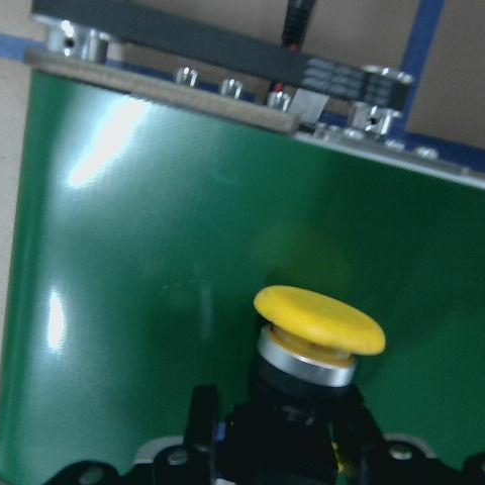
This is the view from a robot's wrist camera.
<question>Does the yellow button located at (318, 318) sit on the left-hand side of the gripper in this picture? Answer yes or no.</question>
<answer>No.</answer>
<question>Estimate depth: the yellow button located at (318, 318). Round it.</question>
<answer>14 cm.</answer>
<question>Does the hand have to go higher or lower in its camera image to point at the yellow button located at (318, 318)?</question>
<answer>Up.</answer>
